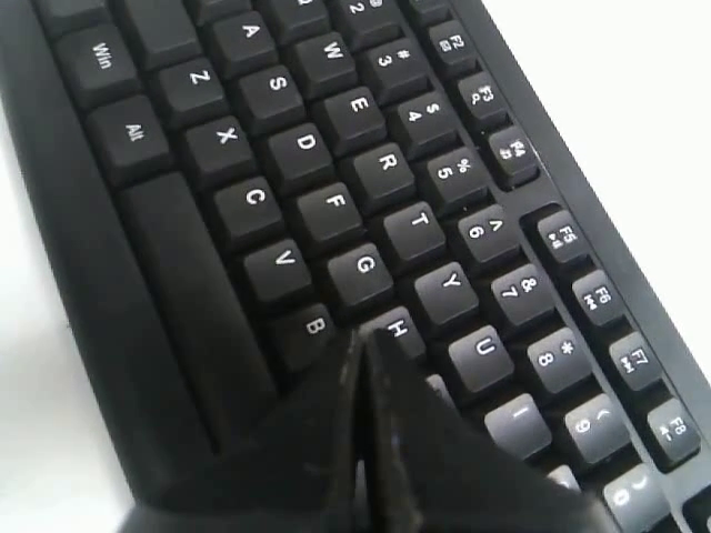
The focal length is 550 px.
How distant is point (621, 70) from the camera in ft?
0.668

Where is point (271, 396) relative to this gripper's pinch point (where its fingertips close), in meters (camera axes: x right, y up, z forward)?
(-0.022, -0.003, 0.012)

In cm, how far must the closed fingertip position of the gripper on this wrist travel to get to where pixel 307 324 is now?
2.6

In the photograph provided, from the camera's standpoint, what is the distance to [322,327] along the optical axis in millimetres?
138

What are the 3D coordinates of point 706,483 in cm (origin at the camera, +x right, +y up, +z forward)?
(9.1, -6.2, 14.3)

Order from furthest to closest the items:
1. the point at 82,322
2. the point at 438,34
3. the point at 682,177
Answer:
the point at 682,177, the point at 438,34, the point at 82,322

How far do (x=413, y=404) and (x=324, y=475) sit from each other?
0.024 meters

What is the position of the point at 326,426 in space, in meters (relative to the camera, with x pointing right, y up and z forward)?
(-0.004, -0.025, 0.076)

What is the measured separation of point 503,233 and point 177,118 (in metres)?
0.094

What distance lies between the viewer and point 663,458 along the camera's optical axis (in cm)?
14.1

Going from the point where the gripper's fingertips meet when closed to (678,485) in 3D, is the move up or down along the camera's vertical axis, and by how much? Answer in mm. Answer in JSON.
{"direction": "down", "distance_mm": 28}

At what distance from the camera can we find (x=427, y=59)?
0.544ft

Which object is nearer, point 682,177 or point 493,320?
point 493,320

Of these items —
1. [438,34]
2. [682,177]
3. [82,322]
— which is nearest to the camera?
[82,322]

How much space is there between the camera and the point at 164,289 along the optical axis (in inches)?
5.36

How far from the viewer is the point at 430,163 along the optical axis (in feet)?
0.505

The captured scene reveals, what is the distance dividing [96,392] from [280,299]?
5.0cm

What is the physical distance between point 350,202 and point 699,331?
128 mm

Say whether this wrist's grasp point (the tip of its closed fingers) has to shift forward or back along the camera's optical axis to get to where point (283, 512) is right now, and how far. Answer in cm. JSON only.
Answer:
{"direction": "back", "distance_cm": 6.9}

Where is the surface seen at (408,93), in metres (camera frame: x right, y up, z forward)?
(0.016, 0.044, 0.162)

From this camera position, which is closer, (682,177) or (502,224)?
(502,224)

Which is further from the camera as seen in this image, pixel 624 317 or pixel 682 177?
pixel 682 177

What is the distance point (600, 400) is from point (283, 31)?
0.133 metres

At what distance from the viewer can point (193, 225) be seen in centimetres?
14.0

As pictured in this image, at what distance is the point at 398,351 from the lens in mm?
103

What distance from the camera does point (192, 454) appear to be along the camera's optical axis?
0.128 meters
